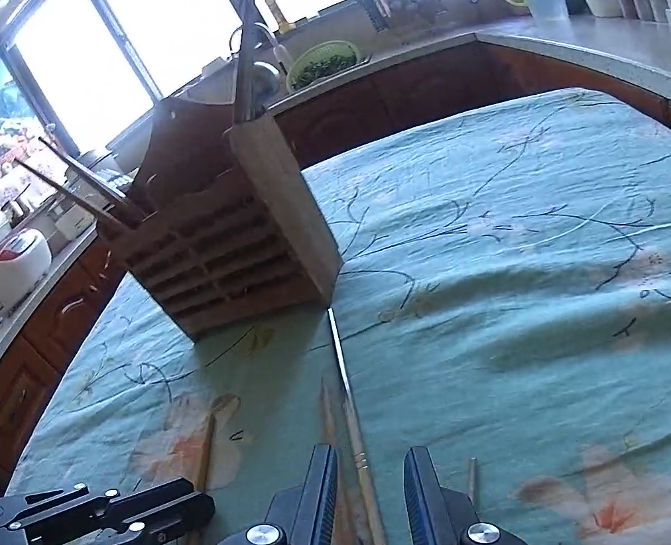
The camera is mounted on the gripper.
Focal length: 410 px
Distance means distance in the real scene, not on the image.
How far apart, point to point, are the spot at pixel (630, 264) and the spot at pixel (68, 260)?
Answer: 147.1 centimetres.
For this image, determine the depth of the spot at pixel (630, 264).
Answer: 18.6 centimetres.
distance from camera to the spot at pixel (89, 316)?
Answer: 120.1 centimetres.
